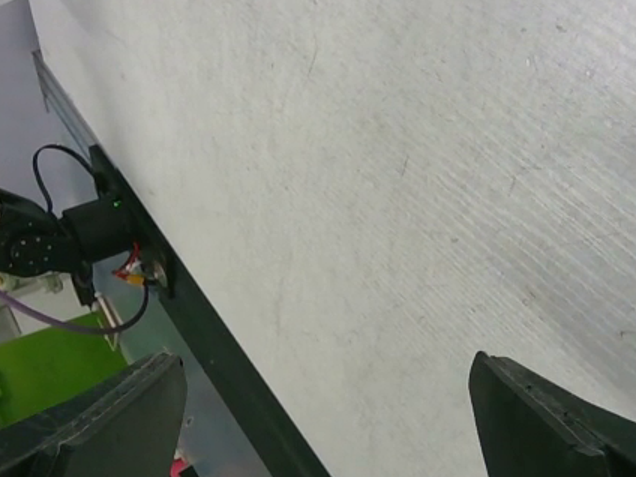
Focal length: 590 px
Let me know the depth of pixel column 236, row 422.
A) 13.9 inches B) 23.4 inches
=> B
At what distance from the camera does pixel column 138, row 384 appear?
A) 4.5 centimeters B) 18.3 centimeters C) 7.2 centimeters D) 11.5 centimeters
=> D
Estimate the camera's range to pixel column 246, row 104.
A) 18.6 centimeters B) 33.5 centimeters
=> B
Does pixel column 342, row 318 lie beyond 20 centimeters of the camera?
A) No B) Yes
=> B
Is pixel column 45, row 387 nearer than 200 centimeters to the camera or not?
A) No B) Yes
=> B
